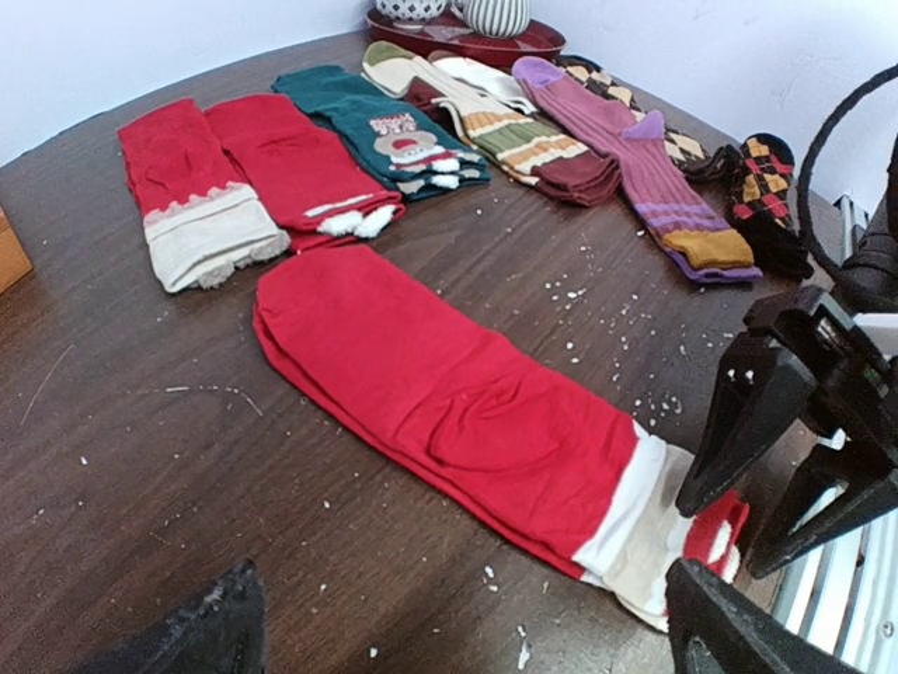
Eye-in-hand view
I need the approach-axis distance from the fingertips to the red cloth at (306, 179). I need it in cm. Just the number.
25.3
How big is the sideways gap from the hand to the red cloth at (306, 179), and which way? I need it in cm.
11.1 left
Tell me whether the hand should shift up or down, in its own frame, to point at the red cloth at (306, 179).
up
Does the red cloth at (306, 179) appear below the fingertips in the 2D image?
no
